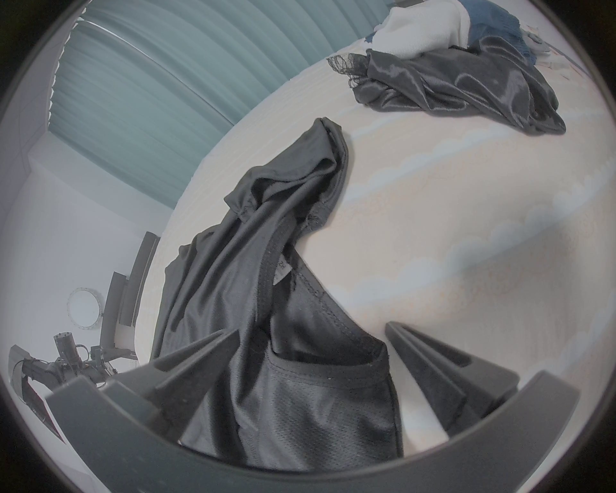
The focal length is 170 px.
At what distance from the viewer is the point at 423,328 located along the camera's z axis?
0.217ft

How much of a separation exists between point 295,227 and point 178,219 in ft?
2.39

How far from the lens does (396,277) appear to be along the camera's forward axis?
84mm

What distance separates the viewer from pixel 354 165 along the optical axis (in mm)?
134

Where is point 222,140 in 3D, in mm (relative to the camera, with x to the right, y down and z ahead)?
(-555, -693, 901)

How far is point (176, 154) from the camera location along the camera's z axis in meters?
1.33

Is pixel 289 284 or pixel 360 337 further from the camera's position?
pixel 289 284

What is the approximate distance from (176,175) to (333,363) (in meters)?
2.33

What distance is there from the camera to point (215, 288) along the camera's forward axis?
0.18 meters

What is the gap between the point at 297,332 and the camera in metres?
0.10

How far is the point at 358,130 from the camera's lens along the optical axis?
152 millimetres

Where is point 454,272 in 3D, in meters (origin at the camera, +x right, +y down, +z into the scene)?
(0.075, 0.013, 0.067)

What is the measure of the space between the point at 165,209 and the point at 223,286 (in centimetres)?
269.9

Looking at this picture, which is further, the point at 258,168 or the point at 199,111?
the point at 199,111

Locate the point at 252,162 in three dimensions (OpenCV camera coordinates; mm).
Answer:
(-105, -159, 288)

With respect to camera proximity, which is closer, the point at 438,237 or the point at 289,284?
the point at 438,237

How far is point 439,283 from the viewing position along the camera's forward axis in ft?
0.23

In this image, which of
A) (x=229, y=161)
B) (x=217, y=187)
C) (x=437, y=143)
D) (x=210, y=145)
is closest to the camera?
(x=437, y=143)

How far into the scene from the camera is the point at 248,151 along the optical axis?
0.35 meters

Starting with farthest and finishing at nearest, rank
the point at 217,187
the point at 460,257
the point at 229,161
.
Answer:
the point at 229,161
the point at 217,187
the point at 460,257

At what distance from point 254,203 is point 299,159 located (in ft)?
0.22

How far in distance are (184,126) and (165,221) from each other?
1436mm

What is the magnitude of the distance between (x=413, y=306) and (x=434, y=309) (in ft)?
0.04
